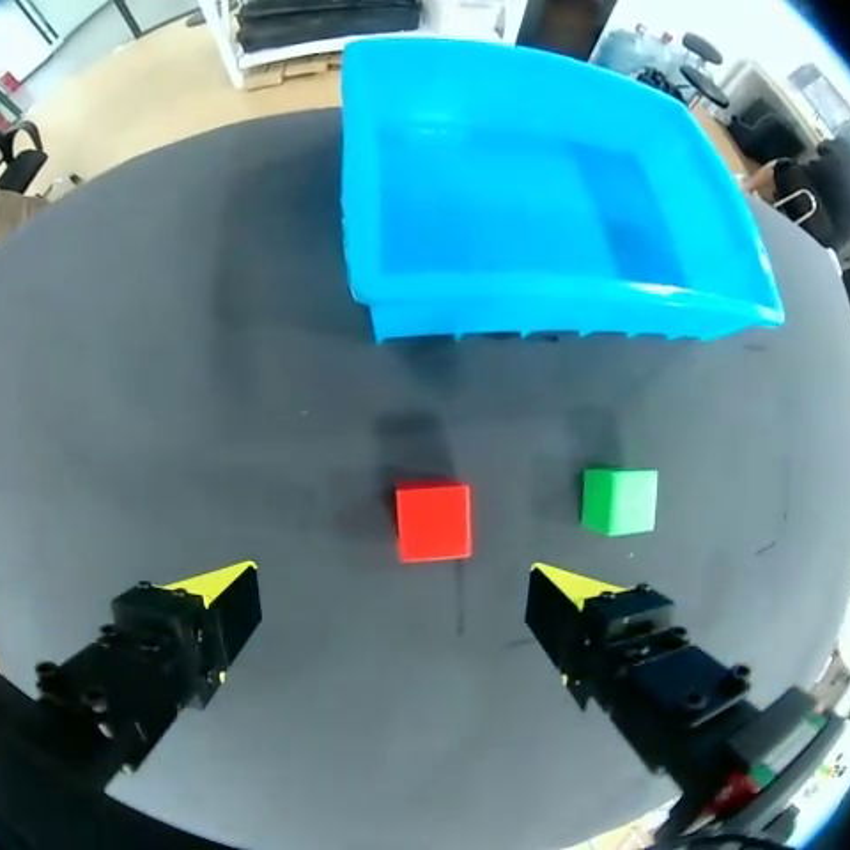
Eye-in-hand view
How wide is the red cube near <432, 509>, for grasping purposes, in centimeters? 2.9
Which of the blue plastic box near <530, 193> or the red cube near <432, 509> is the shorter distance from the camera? red cube
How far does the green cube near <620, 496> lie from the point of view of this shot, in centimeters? 14.3
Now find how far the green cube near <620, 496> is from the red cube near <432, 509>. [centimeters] 8.6
